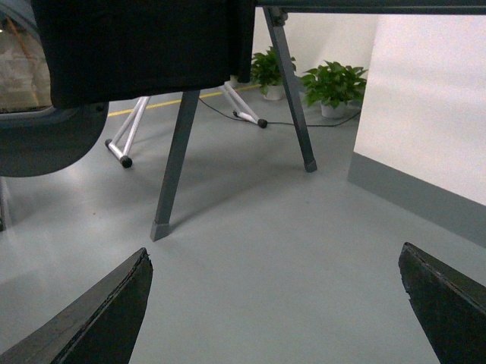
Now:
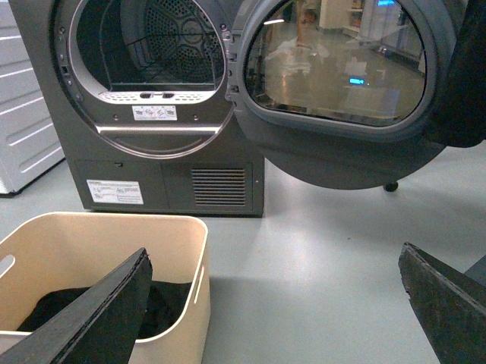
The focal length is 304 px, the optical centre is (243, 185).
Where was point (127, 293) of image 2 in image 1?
on the gripper
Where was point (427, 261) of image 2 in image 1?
on the gripper
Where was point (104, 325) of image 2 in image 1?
on the gripper
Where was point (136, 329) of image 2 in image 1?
on the gripper
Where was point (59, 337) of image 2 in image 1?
on the gripper
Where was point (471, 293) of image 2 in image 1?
on the gripper
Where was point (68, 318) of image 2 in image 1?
on the gripper
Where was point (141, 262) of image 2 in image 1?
on the gripper
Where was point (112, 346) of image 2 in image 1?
on the gripper
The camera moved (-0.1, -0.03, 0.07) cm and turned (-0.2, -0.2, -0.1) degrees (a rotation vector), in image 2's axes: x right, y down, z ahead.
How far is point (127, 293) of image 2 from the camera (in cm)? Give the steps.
Match in image 1: it moves with the camera, so can't triangulate
Estimated depth ≈ 8.2 cm
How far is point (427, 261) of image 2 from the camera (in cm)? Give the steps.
Match in image 1: it moves with the camera, so can't triangulate
Estimated depth ≈ 8.7 cm
